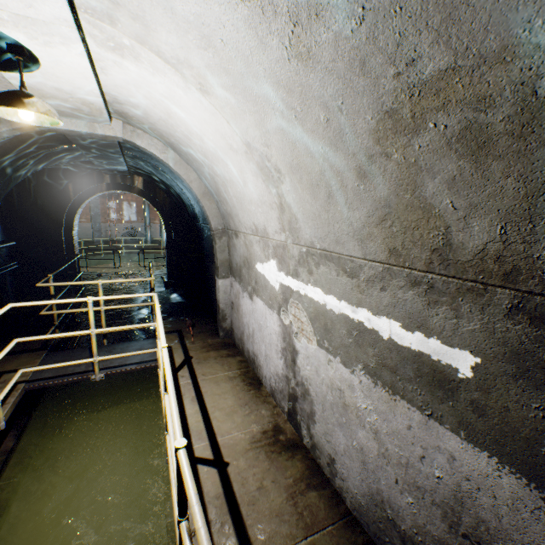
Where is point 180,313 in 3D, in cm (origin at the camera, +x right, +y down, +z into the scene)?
(-234, 105, 690)

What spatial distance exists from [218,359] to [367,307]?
3487 millimetres

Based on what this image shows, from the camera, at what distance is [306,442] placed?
3041mm

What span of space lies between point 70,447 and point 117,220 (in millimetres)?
22956

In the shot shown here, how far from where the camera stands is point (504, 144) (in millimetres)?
1001

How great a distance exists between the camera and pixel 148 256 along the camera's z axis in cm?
2173

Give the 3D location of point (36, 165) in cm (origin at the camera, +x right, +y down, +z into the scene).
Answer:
(-538, -243, 620)

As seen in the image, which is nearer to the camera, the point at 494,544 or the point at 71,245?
the point at 494,544

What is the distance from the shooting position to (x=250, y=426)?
3.32 m

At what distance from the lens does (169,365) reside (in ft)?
7.59

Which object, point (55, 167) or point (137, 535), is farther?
point (55, 167)

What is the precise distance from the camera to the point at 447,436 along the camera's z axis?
62.8 inches

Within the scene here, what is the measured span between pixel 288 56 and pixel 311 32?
211mm

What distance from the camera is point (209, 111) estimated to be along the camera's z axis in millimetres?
2510

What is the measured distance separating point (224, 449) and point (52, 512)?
2.25 m

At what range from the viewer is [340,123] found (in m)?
1.51

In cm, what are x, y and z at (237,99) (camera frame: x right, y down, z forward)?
(-27, -131, 206)

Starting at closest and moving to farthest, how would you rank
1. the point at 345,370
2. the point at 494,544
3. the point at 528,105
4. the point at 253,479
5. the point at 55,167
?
the point at 528,105 < the point at 494,544 < the point at 345,370 < the point at 253,479 < the point at 55,167

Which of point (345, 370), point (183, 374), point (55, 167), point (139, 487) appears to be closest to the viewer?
point (345, 370)

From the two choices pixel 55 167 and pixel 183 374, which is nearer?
pixel 183 374

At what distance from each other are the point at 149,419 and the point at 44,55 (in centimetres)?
497

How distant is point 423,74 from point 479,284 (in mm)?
956

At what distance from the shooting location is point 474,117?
103cm
